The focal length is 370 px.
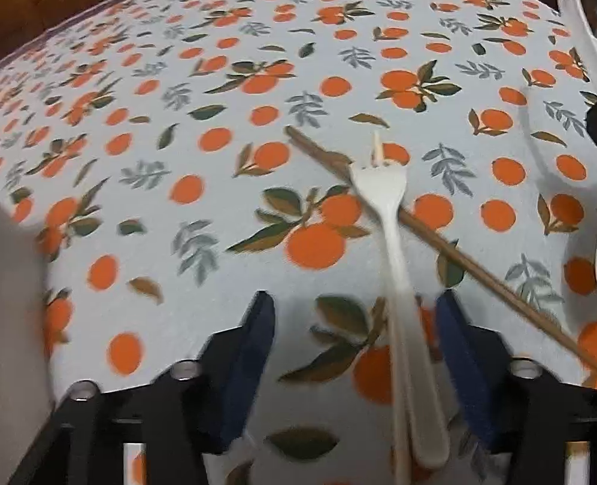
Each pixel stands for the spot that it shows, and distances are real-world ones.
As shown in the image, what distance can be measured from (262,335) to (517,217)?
0.448 feet

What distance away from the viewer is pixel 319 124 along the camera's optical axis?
8.43 inches

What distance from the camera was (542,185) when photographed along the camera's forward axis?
0.168 m

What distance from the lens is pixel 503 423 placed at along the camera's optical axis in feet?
0.202

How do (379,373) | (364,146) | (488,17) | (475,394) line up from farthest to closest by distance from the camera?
(488,17), (364,146), (379,373), (475,394)

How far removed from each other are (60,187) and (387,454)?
258mm

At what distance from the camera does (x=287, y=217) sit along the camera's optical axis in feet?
0.598

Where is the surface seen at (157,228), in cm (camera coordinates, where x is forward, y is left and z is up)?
(19.1, 7.8, 0.6)

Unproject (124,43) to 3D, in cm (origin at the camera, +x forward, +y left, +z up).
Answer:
(33.9, 20.6, 21.4)

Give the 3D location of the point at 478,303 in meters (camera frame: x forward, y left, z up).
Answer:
(0.143, -0.076, -0.028)

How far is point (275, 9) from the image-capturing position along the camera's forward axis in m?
0.320

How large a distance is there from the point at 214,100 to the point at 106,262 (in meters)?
0.134

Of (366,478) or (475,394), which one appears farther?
(366,478)

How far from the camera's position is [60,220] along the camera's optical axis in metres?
0.208

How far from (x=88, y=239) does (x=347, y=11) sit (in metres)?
0.295

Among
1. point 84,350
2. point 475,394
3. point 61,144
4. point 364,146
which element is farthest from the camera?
point 61,144

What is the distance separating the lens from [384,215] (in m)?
0.156

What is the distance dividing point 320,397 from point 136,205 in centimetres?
14.7

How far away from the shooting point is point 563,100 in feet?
0.659

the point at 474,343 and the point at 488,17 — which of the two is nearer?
the point at 474,343

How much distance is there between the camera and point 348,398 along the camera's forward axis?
0.133 metres

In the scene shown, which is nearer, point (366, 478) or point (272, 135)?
point (366, 478)
